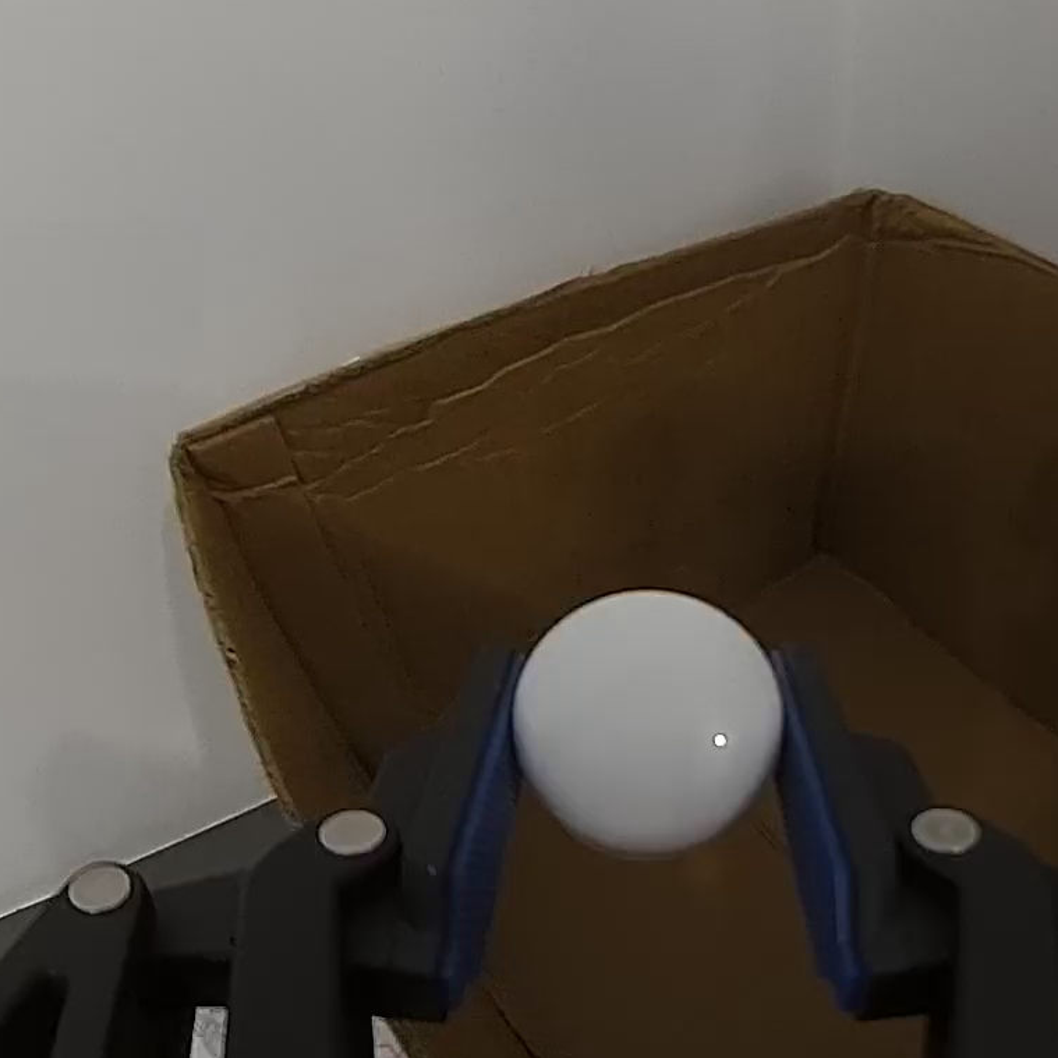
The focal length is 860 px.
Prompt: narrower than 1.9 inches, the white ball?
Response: yes

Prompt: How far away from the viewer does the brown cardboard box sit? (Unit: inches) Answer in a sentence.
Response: The distance between the camera and the brown cardboard box comes out to 15.1 inches.

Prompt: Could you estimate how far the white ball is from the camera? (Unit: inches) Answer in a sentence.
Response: The distance between the camera and the white ball comes out to 3.8 inches.

